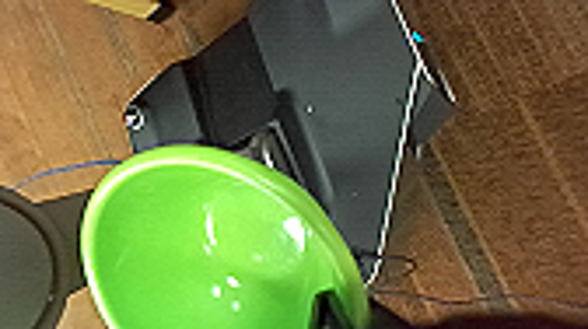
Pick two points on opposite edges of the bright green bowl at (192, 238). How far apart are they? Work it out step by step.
Physical span ≈ 12.6 cm
Edge pixels: (82, 238), (341, 238)
Apparent span = 341 - 82 = 259 px
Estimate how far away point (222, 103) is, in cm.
65.2
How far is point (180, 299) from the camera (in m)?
0.170
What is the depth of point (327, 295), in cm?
12.8
